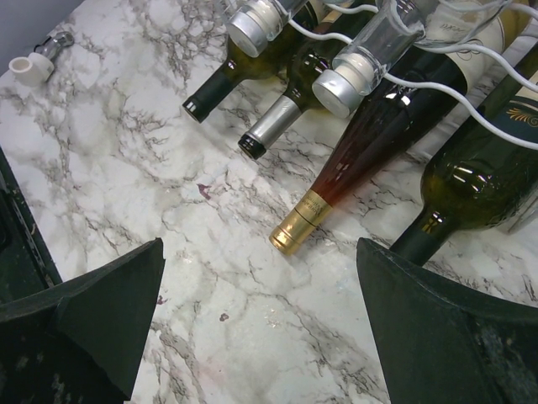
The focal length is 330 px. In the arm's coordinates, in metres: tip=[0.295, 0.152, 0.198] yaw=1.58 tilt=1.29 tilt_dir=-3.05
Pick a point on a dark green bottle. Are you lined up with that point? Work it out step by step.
Dark green bottle: at (481, 177)
Spot straight below the gripper: (319, 299)
Offset right in the image: about 0.136 m
Offset up in the image: about 0.073 m
Image right, in the arm's axes = (cos(yaw), sin(yaw)) = (cos(1.58), sin(1.58)) = (-0.009, 1.000)
Image up, in the arm's axes = (-sin(yaw), cos(yaw)) = (-1.000, -0.009)
Move = offset right * image right + offset up * image up = 0.136 * (-0.009, 1.000) + 0.073 * (-1.000, -0.009) = (-0.074, 0.135) m
New position = tip + move = (0.295, 0.152) + (-0.074, 0.135) = (0.221, 0.287) m
Length of the move = sqrt((-0.074)^2 + 0.135^2) = 0.154 m
Lined up (within 0.02 m)? 0.154 >= 0.02, so no
